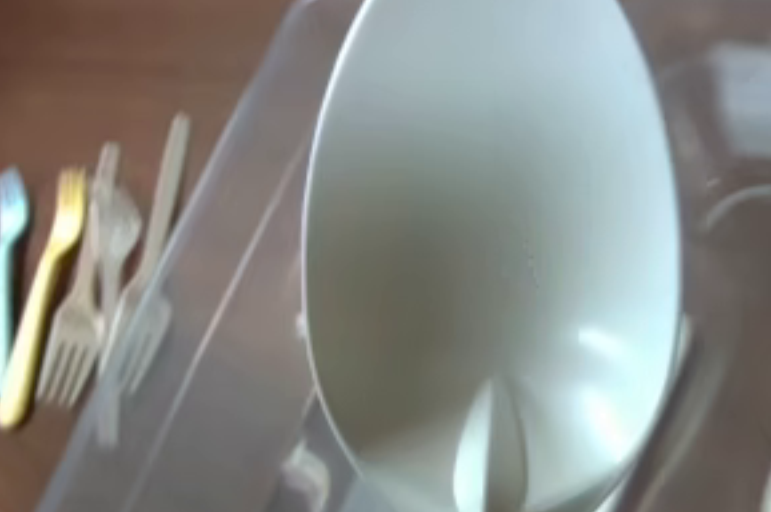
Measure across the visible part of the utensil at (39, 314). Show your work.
Real span ≈ 16.2 cm
Edge pixels: (8, 429), (80, 172)
Span in pixels = √((80 - 8)² + (429 - 172)²) = 267 px
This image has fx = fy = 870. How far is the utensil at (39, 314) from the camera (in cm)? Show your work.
Depth = focal length × real span / span in pixels = 870 × 16.2 / 267 = 52.8 cm
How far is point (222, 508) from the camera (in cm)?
39.7
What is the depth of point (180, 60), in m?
0.526
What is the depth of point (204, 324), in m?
0.441
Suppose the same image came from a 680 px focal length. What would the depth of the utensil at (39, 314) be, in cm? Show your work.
Depth = focal length × real span / span in pixels = 680 × 16.2 / 267 = 41.3 cm
